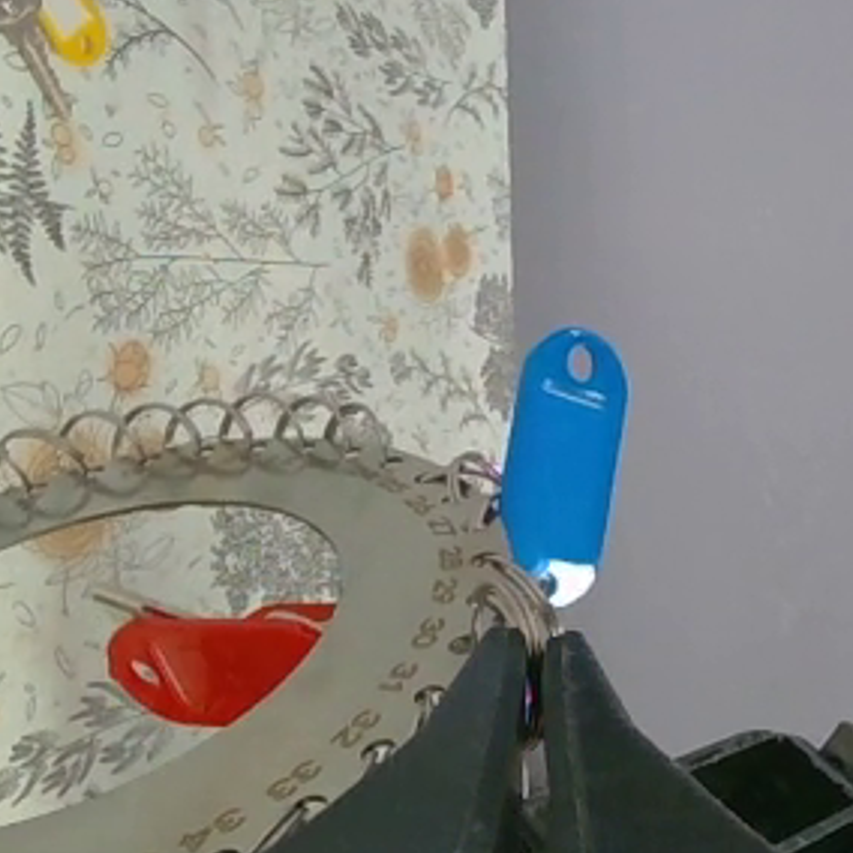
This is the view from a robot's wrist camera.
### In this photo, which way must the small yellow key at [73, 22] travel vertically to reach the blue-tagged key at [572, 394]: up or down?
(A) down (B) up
(A)

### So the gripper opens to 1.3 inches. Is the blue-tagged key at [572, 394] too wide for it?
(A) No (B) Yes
(A)

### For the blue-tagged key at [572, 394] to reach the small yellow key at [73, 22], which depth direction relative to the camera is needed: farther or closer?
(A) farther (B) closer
(A)

